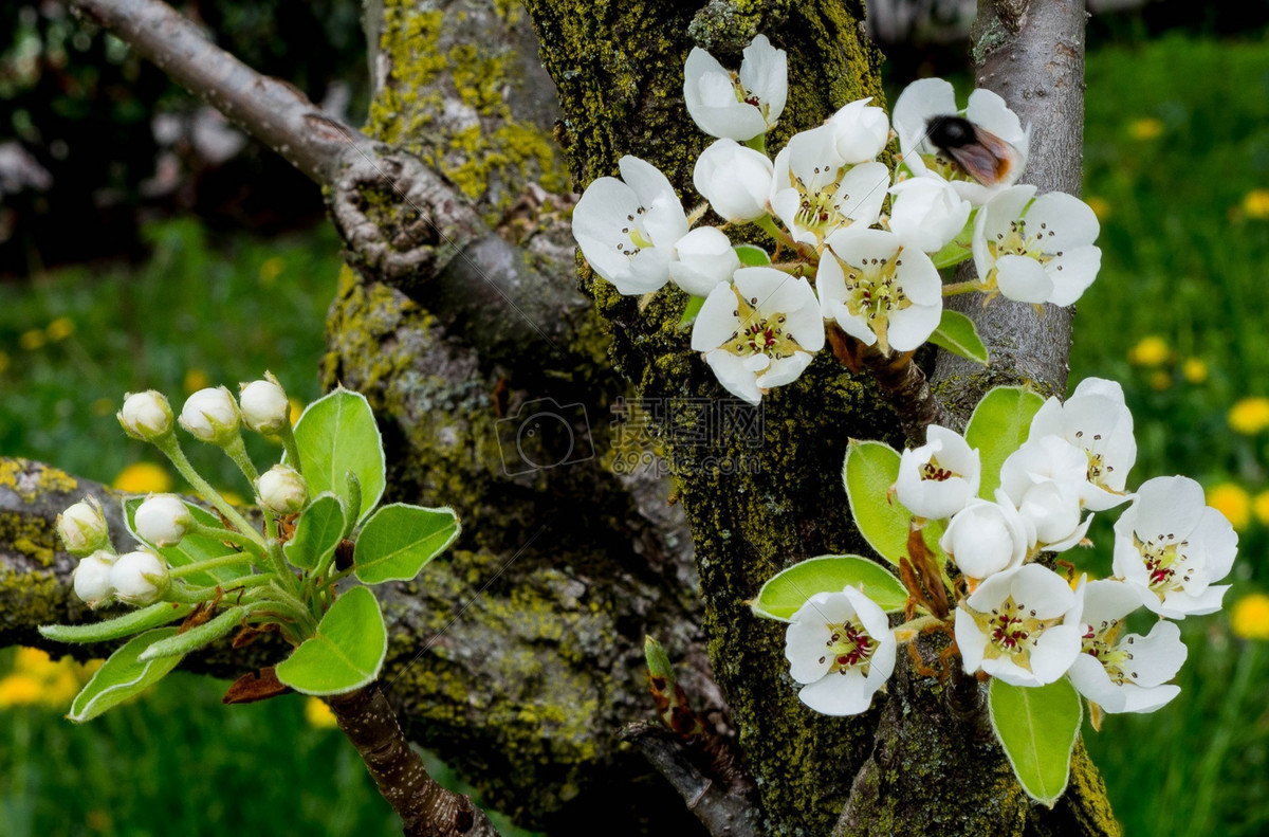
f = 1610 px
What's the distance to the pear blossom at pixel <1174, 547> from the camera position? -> 0.358 m
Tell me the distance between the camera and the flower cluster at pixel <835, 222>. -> 0.343 m
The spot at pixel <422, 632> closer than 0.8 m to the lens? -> Yep
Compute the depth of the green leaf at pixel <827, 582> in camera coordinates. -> 0.365 m
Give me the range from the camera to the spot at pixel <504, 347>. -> 0.531 m
